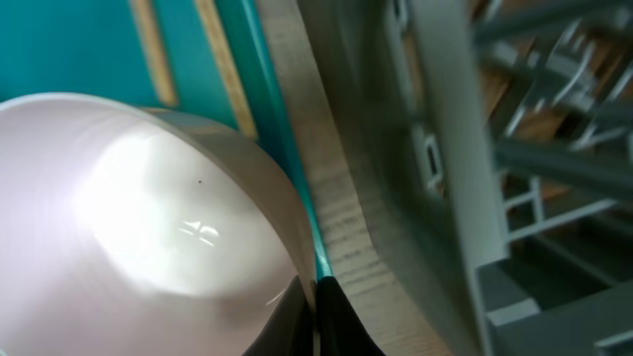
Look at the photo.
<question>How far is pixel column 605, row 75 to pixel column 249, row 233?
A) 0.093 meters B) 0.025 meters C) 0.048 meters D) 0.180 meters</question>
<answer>D</answer>
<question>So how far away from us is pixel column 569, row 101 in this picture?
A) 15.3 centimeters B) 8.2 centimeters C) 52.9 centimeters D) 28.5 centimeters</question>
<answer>A</answer>
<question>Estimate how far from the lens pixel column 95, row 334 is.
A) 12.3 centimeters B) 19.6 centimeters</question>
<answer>A</answer>
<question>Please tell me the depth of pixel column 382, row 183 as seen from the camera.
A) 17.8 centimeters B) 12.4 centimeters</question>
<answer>B</answer>
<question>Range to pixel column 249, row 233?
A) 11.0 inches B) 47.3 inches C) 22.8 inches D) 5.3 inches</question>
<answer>D</answer>
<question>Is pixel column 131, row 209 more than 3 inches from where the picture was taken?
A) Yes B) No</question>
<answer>A</answer>
